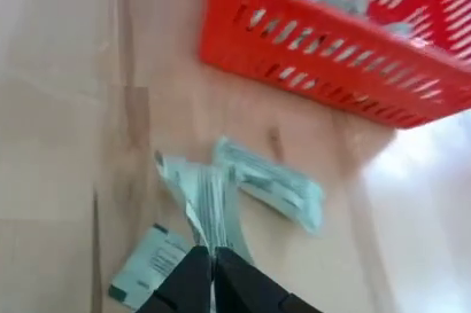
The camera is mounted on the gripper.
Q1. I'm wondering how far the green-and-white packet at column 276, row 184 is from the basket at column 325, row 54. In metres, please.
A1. Just about 0.059 m.

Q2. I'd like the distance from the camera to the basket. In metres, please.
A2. It's roughly 0.157 m from the lens.

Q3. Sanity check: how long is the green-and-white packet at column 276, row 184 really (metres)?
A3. Roughly 0.055 m at its longest.

